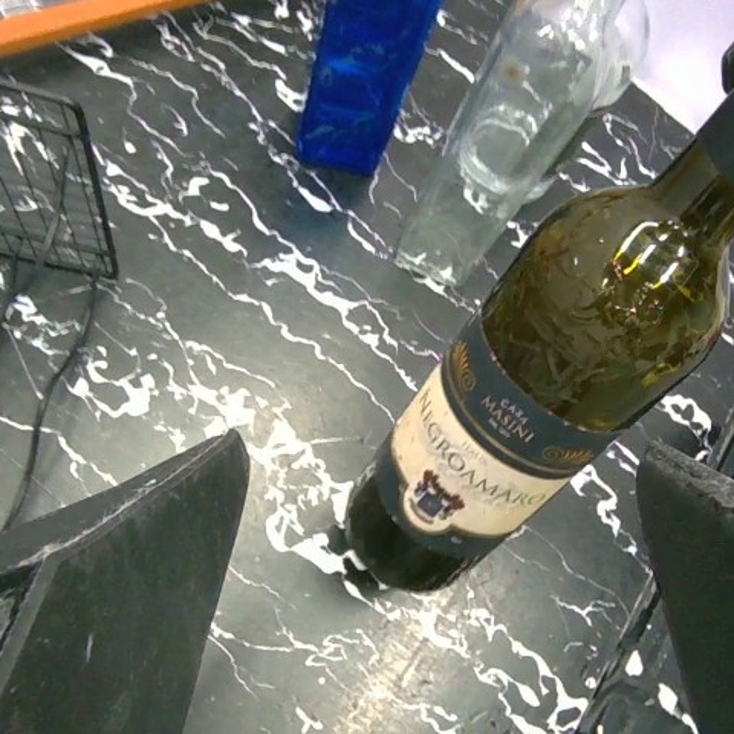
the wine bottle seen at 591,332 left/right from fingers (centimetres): 4.7 right
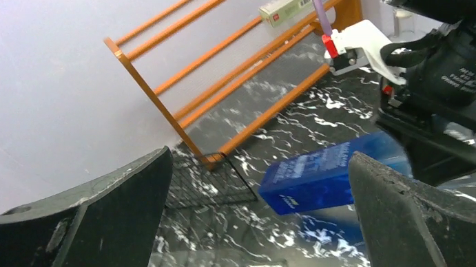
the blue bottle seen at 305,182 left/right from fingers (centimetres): 5.6 right
